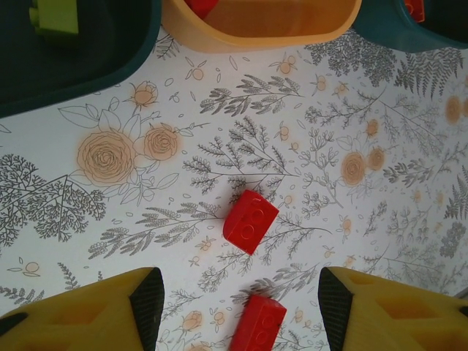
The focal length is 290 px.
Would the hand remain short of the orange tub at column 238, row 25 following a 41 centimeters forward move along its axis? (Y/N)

N

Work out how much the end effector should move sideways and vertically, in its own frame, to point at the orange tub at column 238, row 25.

left 0.1 centimeters; up 8.2 centimeters

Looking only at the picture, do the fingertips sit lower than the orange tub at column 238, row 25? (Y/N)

Y

